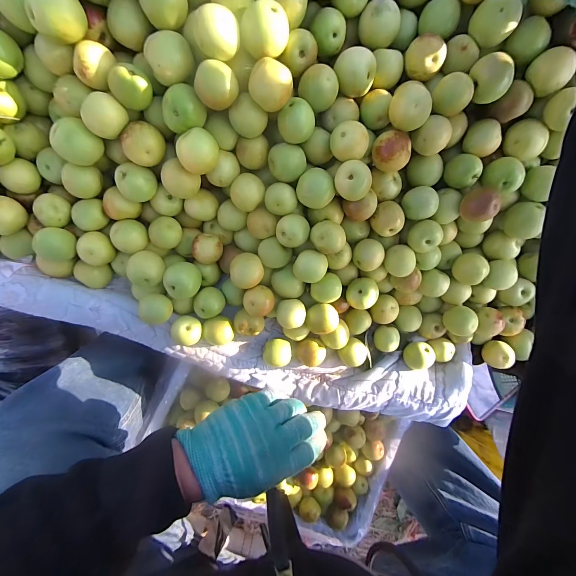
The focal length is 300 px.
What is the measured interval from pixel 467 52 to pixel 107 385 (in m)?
0.561

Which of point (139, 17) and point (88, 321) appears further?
point (88, 321)

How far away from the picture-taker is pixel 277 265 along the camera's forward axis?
0.337 m

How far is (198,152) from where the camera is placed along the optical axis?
0.271 metres

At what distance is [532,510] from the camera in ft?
0.569

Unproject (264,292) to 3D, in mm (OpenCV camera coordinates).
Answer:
(-26, 5, 336)

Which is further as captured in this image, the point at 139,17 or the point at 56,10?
the point at 139,17

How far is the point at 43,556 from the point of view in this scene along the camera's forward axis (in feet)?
0.657

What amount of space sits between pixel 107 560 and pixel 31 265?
295 millimetres

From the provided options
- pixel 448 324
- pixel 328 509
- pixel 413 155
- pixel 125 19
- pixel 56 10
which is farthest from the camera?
pixel 328 509

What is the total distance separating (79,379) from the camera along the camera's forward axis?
0.396 meters

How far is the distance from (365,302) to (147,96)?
0.295 m

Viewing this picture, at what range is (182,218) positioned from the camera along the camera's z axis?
35.0 cm

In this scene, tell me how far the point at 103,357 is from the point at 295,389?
0.924 feet

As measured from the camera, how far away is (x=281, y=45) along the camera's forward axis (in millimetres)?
254

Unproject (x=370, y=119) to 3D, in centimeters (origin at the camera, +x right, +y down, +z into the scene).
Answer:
(8.2, -16.8, 30.1)

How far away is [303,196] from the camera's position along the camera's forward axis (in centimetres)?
30.3

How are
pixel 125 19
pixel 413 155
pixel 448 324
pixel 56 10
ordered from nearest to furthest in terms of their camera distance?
1. pixel 56 10
2. pixel 125 19
3. pixel 413 155
4. pixel 448 324

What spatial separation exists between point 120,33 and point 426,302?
1.412ft

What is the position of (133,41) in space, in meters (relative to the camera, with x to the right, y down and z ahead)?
(-0.137, -0.219, 0.267)

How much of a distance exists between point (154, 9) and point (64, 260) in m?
0.249

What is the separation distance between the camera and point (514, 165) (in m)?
0.302

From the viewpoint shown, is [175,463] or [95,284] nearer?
[175,463]
